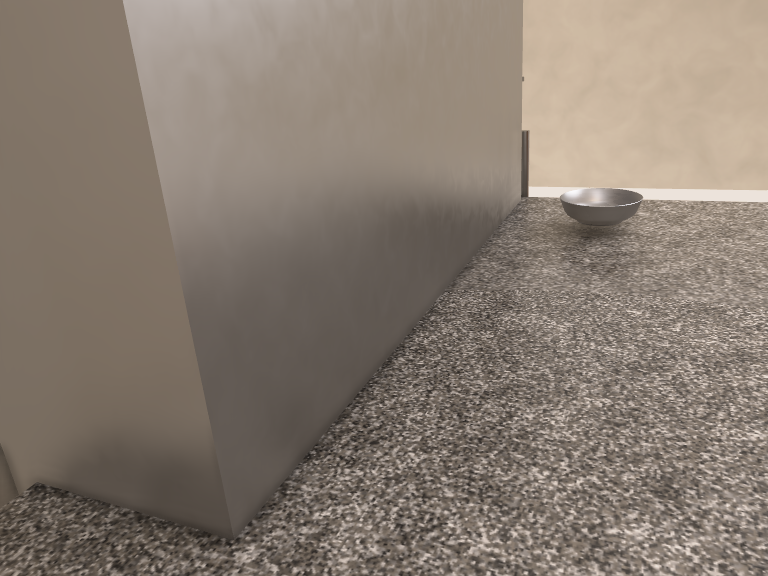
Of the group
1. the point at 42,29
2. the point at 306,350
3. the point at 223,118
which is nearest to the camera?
the point at 42,29

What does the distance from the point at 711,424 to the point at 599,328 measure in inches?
13.45

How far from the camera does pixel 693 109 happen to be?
5.727m

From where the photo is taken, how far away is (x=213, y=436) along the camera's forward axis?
2.259ft

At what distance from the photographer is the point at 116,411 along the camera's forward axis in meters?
0.741

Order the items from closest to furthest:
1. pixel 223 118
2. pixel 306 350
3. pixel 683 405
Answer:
pixel 223 118
pixel 306 350
pixel 683 405

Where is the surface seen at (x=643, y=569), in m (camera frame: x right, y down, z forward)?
(0.281, 0.305, 0.659)

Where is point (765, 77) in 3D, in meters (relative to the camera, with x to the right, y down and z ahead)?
(3.401, -1.877, 5.419)

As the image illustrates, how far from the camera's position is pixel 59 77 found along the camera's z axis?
1.917ft

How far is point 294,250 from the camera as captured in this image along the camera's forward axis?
0.815 meters

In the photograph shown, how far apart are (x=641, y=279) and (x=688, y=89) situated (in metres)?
5.150

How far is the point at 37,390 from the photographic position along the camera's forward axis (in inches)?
31.18

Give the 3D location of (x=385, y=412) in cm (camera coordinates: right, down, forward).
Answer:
(0.2, 20.1, 98.0)

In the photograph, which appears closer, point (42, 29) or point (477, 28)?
point (42, 29)

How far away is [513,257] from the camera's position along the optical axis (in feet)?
5.370

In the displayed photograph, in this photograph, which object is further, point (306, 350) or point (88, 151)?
point (306, 350)

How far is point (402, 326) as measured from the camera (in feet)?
3.976

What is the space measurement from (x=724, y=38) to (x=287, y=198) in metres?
6.007

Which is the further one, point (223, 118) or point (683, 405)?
point (683, 405)

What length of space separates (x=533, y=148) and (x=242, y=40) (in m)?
6.128

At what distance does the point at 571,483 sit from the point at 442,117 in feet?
2.747

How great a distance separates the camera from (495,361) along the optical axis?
43.74 inches

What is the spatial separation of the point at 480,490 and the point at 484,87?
3.841ft
